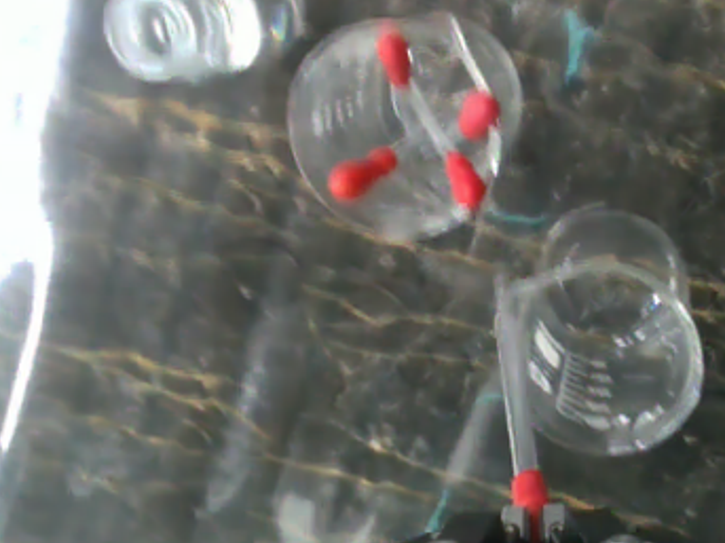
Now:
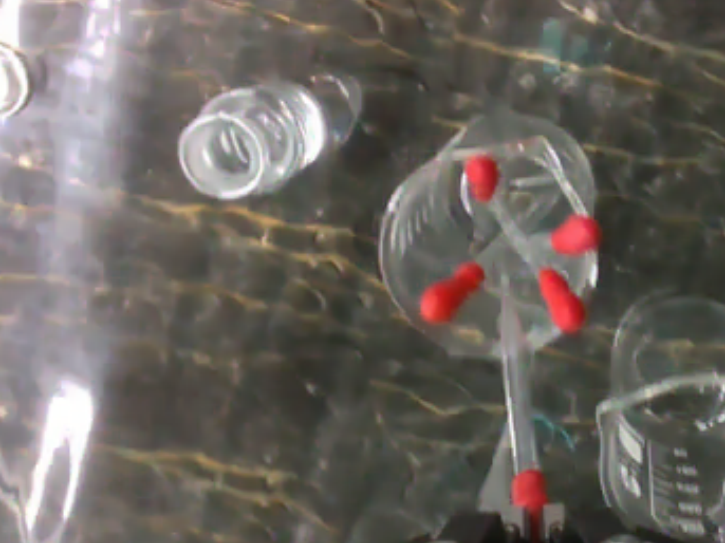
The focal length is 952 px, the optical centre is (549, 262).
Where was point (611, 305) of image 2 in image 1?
[538, 219]
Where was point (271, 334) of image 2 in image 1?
[207, 236]
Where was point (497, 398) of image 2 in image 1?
[428, 311]
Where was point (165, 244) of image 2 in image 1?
[106, 137]
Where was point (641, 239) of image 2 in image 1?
[567, 152]
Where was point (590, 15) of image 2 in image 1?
out of view
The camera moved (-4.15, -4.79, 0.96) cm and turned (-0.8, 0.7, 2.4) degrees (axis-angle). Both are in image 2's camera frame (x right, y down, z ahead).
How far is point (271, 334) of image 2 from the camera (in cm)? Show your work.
Match in image 1: (207, 236)
Lens distortion: small
Without the rotation = (207, 236) rotated by (0.8, -0.7, -2.4) degrees = (193, 237)
Disparity in y = 237 - 334 = -97 px
Pixels from centre = 237 - 262 = -25 px
Depth = (focal length * move down - pixels from centre * move ahead) / disparity = (952 * (-4.79) - (-25) * 0.96) / (-97) = (-4560.08 - (-24)) / (-97) = -4536.08 / (-97) = 46.8 cm
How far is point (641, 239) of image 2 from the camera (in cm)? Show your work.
Match in image 1: (567, 152)
Lens distortion: small
Without the rotation = (567, 152) rotated by (0.8, -0.7, -2.4) degrees = (550, 138)
Disparity in y = 138 - 239 = -101 px
Pixels from centre = 138 - 262 = -124 px
Depth = (focal length * move down - pixels from centre * move ahead) / disparity = (952 * (-4.79) - (-124) * 0.96) / (-101) = (-4560.08 - (-119.04)) / (-101) = -4441.04 / (-101) = 44.0 cm
